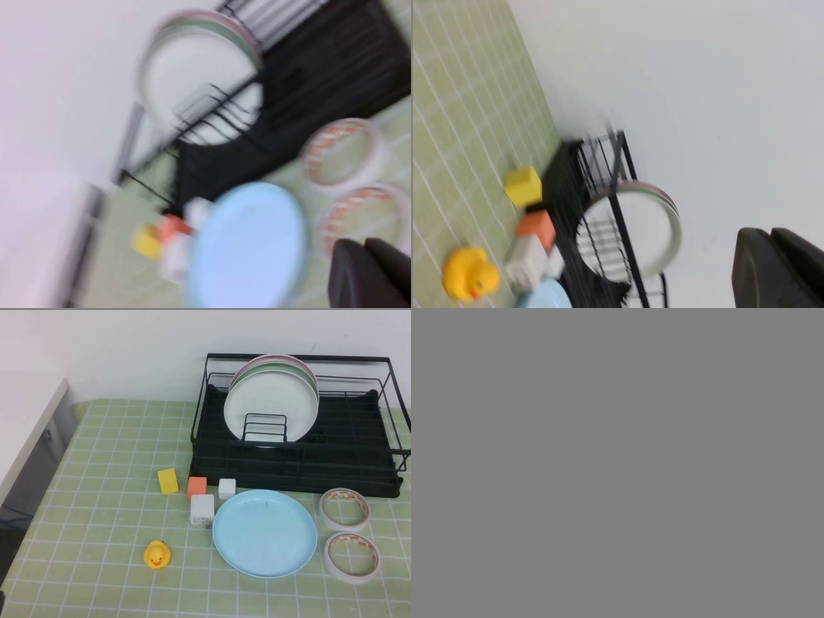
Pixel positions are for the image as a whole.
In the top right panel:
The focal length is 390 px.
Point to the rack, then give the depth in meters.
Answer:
(566,187), 0.661 meters

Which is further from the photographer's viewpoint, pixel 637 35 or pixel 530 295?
pixel 637 35

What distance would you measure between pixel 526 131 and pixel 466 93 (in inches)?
6.50

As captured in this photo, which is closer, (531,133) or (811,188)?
(531,133)

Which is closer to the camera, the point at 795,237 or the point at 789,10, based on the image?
the point at 795,237

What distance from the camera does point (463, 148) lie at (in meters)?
0.424

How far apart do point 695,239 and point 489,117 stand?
58.2 centimetres

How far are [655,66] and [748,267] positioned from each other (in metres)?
0.707

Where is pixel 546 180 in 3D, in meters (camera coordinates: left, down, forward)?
(0.112, 0.033, 0.621)

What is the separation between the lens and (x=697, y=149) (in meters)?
0.828

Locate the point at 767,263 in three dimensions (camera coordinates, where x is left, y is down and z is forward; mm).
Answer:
(-34, 24, 89)

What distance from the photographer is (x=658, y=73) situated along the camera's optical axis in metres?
0.776

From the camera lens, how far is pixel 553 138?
75.0 cm

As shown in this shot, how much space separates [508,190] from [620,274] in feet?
1.066

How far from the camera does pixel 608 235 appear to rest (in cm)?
69.7

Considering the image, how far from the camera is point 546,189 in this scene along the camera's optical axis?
58.7cm

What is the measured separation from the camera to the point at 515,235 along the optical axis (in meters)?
0.493

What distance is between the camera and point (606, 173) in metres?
0.850
